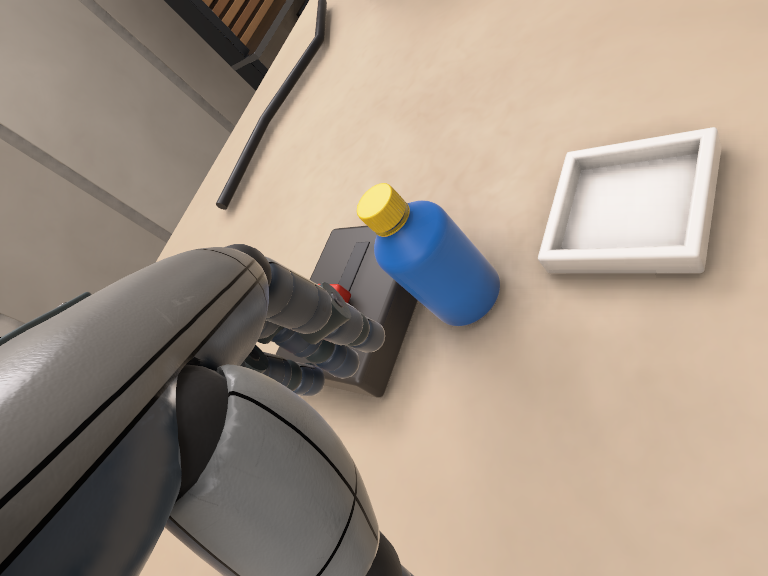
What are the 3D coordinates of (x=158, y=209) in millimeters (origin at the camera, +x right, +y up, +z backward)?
(-1089, 379, -2391)

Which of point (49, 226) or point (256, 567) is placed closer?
point (256, 567)

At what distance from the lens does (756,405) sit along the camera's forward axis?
10.95 inches

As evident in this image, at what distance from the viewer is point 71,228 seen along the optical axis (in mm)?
2123

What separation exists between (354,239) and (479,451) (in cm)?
25.5

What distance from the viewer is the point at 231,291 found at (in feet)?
0.339

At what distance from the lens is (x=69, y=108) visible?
211.0 centimetres

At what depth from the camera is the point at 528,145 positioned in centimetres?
49.4

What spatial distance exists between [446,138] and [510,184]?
136 mm

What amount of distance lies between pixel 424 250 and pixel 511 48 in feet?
1.229

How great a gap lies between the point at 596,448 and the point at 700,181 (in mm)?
194

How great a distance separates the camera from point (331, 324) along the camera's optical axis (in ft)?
0.545

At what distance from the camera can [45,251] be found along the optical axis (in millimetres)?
2056

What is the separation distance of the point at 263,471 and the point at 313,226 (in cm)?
60.4

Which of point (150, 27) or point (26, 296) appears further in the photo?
point (150, 27)

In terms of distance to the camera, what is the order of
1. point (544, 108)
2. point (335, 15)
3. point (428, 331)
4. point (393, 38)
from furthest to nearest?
point (335, 15) > point (393, 38) > point (544, 108) > point (428, 331)

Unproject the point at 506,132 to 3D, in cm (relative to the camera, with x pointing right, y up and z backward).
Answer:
(13.0, 16.5, -52.4)

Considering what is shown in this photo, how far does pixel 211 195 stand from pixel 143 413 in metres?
0.954

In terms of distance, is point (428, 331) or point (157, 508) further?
point (428, 331)

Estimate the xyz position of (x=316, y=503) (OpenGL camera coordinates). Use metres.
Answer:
(-0.011, -0.036, -0.082)

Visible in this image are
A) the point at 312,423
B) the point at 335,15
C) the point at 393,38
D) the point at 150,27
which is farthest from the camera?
the point at 150,27

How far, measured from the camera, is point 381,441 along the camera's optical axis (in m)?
0.421

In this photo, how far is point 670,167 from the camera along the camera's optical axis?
1.235 ft
